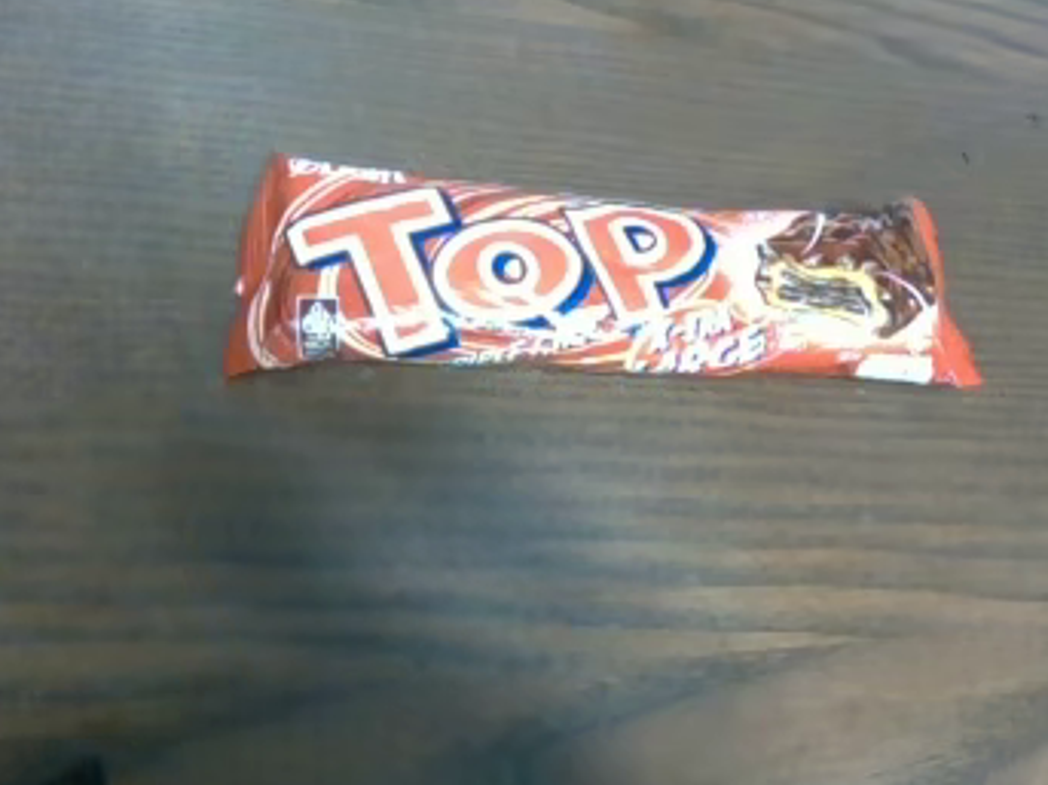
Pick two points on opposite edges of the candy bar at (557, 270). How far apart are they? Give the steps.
True span ~ 16.8 cm
Edges: (241, 265), (941, 277)
Span in pixels = sqrt((941 - 241)**2 + (277 - 265)**2) = 700 px
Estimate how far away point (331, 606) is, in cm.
18.9
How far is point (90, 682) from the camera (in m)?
0.172
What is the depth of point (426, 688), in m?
0.187
